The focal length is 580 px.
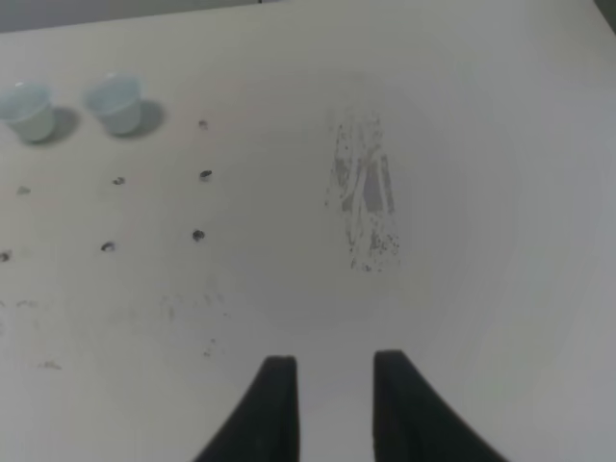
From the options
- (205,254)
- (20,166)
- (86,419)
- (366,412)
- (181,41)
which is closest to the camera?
(86,419)

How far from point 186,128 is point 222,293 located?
19.7cm

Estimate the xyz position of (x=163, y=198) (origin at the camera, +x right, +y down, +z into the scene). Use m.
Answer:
(-0.128, -0.029, 0.509)

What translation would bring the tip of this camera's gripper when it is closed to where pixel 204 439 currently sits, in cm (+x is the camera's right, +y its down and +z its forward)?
(-7.0, 10.2, 25.5)

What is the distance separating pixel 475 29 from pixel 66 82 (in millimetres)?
438

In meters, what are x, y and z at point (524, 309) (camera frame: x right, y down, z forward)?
(0.150, 0.054, 0.416)

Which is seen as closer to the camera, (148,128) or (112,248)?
(112,248)

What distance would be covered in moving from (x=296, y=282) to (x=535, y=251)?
18.2cm

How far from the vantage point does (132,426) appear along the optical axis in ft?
0.346

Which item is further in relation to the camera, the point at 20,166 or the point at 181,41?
the point at 181,41

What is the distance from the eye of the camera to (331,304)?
42.9cm

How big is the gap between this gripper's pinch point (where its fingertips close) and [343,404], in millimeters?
274

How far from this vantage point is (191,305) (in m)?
0.438

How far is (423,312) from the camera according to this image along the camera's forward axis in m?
0.420

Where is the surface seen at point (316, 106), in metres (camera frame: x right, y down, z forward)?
(0.005, -0.123, 0.572)

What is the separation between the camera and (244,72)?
61.4cm

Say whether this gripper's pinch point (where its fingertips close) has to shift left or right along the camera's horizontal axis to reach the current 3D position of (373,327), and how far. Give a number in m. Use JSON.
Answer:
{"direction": "right", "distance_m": 0.042}

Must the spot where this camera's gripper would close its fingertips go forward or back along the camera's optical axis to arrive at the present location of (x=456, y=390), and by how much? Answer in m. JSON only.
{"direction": "forward", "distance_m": 0.262}

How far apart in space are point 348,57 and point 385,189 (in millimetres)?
192

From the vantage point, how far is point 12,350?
0.427 m

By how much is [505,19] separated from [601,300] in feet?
1.165

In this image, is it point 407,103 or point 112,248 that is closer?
point 112,248

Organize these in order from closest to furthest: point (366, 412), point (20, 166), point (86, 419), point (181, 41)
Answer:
point (86, 419) → point (366, 412) → point (20, 166) → point (181, 41)

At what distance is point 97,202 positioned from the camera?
0.513 m

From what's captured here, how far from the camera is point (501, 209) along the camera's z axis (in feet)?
1.555

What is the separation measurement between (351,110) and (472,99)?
4.49 inches

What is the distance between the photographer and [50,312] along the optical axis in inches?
17.50
